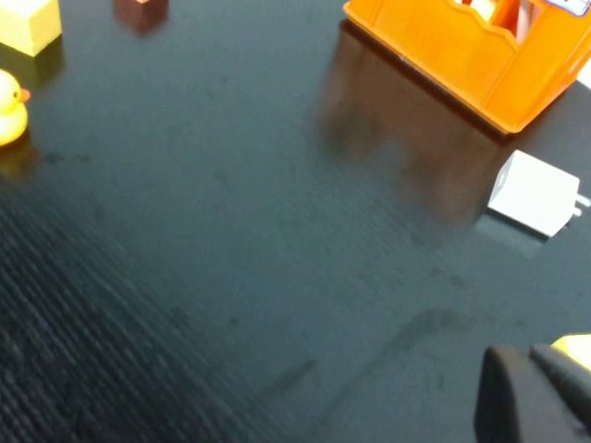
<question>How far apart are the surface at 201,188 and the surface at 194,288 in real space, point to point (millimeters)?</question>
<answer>roughly 78 mm</answer>
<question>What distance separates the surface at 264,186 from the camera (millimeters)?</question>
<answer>It's roughly 418 mm from the lens.</answer>
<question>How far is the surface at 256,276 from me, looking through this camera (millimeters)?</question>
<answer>Somewhere near 373 mm.</answer>
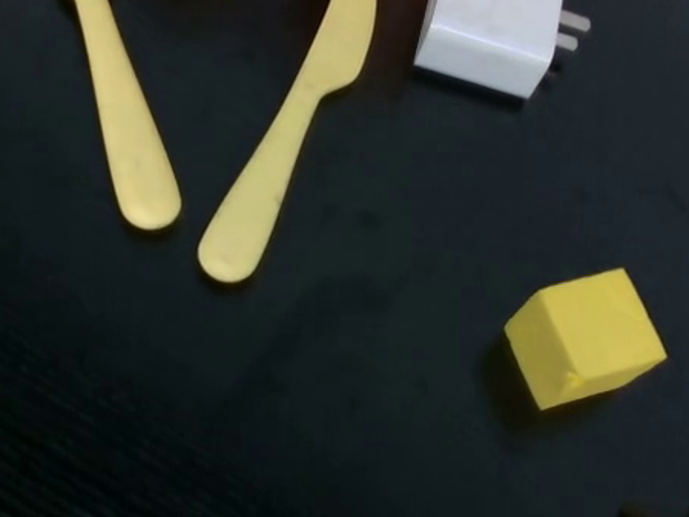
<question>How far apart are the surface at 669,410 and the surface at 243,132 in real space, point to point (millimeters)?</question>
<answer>roughly 197 mm</answer>
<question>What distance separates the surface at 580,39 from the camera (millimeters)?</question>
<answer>It's roughly 434 mm from the lens.</answer>
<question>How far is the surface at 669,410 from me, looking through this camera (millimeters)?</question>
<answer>Somewhere near 359 mm.</answer>
